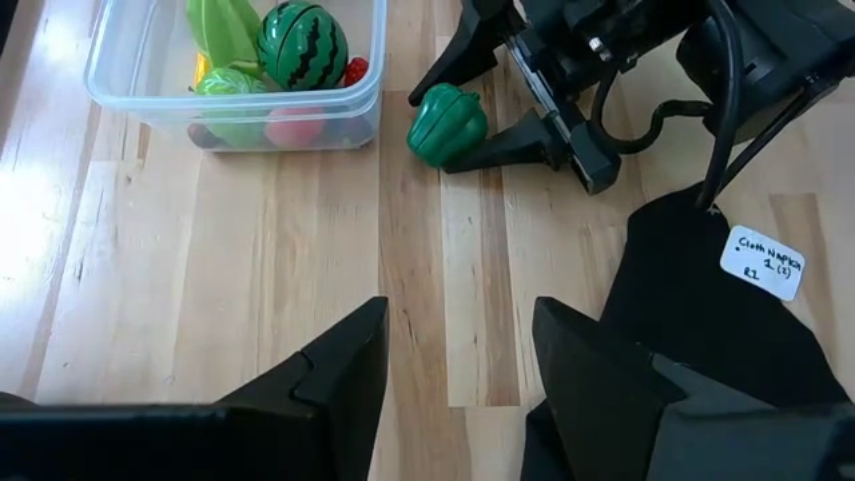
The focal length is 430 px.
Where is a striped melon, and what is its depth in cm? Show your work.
Pixel: (301, 44)
Opposite edges: (258, 46), (346, 46)
Span in the image = 346 - 258 = 88 px
Actual span: about 5.9 cm
Distance from the camera = focal length * actual span / span in the image = 430 * 5.9 / 88 = 28.8 cm
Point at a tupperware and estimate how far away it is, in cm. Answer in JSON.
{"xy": [160, 114], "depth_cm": 25.7}
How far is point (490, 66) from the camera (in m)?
0.323
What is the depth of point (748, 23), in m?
0.209
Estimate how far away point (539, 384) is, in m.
0.260
